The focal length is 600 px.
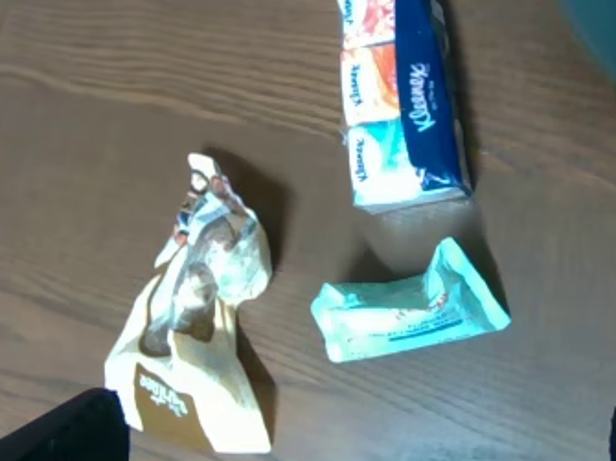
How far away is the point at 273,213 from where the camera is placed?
1.559 ft

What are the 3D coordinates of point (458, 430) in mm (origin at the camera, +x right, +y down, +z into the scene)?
(104, 137, 403)

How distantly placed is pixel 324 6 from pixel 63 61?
0.857 feet

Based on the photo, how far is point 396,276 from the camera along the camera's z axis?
432mm

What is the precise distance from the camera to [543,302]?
390 mm

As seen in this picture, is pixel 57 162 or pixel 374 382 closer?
pixel 374 382

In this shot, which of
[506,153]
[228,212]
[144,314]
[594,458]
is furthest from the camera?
[144,314]

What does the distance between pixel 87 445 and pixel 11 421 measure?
53.3 cm

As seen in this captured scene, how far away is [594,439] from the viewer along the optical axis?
14.53 inches

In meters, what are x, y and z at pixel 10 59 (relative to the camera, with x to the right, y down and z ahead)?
(-0.287, -0.167, 0.604)

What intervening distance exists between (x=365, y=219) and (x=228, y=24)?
0.211 metres

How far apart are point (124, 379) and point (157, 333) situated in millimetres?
51

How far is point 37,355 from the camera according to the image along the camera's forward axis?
0.549m

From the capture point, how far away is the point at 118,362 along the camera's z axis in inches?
19.11

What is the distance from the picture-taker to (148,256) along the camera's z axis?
1.695 ft

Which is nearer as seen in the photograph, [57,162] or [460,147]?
[460,147]

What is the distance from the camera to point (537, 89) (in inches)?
16.02

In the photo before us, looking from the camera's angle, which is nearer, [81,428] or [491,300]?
[81,428]

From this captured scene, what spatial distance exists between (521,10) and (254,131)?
226 mm

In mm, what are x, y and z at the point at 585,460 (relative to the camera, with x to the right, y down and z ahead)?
(179, 148, 370)

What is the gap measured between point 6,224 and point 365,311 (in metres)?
0.375

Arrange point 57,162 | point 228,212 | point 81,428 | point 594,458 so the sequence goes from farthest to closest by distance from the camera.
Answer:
point 57,162 > point 228,212 > point 594,458 > point 81,428

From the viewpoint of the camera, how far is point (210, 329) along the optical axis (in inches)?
17.98
